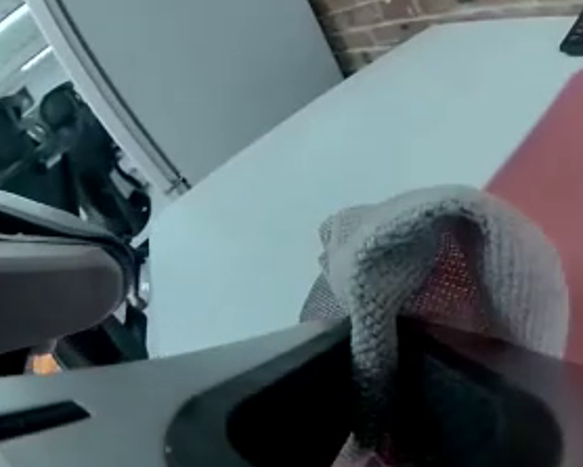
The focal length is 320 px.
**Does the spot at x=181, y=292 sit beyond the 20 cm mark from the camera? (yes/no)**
Yes

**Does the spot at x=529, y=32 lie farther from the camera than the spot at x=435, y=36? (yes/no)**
No

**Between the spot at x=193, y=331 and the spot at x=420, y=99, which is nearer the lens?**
The spot at x=193, y=331

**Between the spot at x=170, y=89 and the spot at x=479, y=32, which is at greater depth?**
The spot at x=170, y=89

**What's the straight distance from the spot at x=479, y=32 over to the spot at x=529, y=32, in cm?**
9.1 cm

